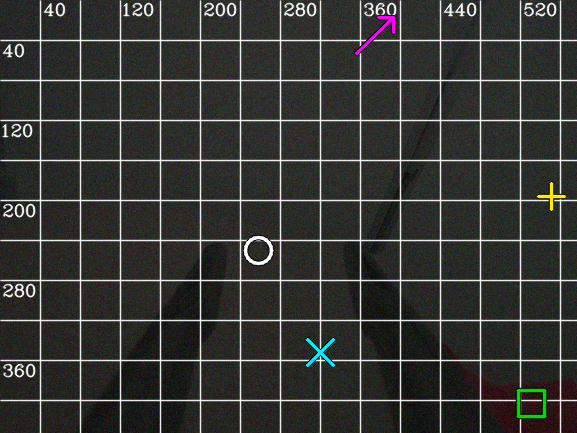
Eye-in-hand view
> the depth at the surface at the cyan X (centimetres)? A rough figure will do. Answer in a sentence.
In this image, the depth of the surface at the cyan X is roughly 27 centimetres.
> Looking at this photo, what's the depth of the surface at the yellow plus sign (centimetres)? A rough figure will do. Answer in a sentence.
The camera sees the surface at the yellow plus sign at a depth of 80 centimetres.
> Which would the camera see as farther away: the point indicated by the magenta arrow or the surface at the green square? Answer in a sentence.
From the camera's viewpoint, the farther of the point indicated by the magenta arrow and the surface at the green square is the point indicated by the magenta arrow.
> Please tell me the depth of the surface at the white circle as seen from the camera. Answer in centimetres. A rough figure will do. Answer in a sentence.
The surface at the white circle sits 42 centimetres from the camera.
